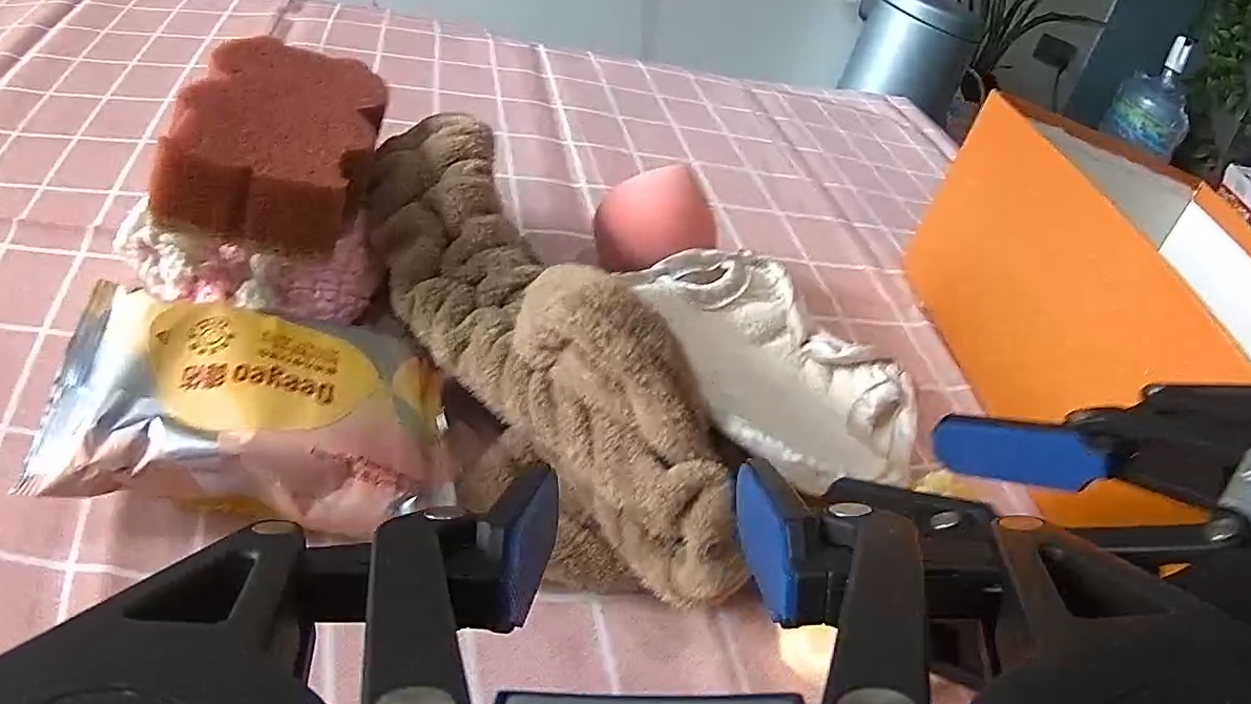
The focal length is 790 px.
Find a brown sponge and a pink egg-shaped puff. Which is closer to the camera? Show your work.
Brown sponge: at (268, 158), depth: about 22.2 cm
Pink egg-shaped puff: at (653, 221), depth: about 31.6 cm
Comparison: 22.2 < 31.6
Answer: brown sponge
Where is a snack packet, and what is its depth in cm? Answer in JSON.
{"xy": [247, 401], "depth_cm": 18.9}
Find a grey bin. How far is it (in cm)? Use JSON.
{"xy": [909, 47], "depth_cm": 144.0}
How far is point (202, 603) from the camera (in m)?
0.074
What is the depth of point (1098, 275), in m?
0.284
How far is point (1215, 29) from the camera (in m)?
1.940
